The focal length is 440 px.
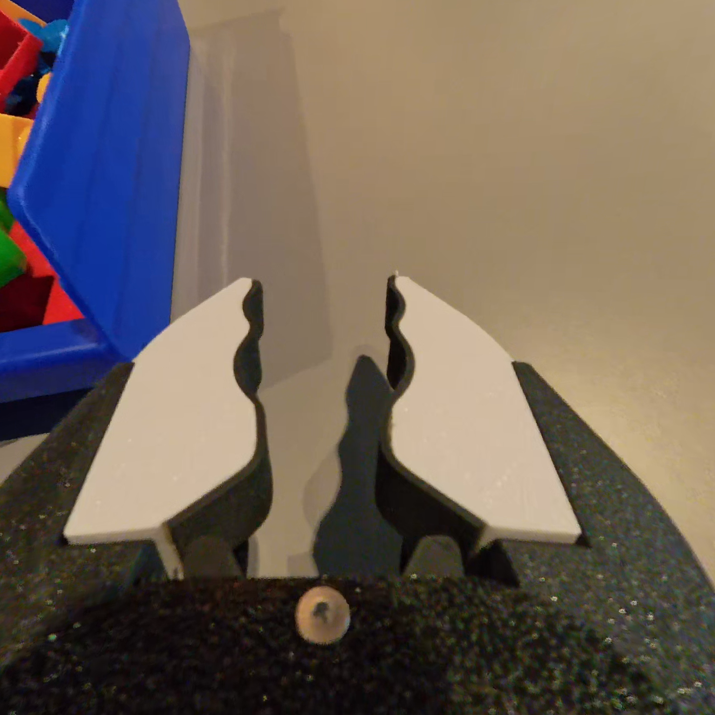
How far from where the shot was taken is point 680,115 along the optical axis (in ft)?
0.71

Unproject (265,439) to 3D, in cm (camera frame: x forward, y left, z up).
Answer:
(7.7, 1.6, -1.4)

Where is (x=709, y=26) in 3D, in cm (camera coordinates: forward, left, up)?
(24.2, -19.5, 18.7)

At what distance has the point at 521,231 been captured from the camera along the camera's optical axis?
0.655 ft

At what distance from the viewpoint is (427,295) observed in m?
0.12

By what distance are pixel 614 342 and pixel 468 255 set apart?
0.07 metres

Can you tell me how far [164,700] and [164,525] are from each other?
0.073 ft

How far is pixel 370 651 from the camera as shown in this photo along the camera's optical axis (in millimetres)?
51

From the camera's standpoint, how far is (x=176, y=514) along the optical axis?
6.5cm

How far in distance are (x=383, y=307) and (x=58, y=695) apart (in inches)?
6.37

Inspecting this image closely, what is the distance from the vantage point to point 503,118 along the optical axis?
0.755ft

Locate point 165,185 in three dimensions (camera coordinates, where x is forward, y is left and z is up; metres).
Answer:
(0.206, 0.098, 0.088)

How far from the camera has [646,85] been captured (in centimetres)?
22.9

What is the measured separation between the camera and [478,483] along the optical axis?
0.241 ft

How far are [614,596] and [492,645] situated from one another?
0.02 meters

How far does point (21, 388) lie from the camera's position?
5.94 inches
